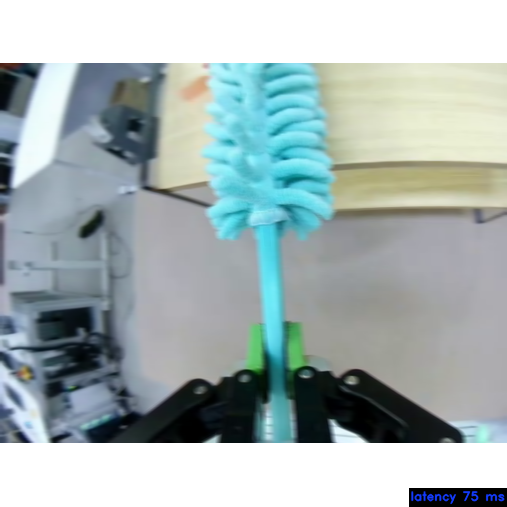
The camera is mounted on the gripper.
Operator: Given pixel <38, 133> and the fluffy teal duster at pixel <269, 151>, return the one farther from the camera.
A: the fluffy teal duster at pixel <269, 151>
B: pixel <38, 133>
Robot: B
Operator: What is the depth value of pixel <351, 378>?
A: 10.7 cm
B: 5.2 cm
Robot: A
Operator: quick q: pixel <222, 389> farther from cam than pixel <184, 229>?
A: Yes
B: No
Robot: B
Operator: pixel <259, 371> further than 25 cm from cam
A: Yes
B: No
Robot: B
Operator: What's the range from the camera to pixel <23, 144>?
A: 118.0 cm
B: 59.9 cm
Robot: A
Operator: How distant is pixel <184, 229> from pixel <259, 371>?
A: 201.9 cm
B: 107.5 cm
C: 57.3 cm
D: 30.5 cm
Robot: C
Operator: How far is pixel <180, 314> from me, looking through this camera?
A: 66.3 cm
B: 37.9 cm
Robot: A
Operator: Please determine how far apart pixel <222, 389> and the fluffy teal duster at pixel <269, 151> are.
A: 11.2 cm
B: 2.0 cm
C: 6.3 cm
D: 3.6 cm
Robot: A
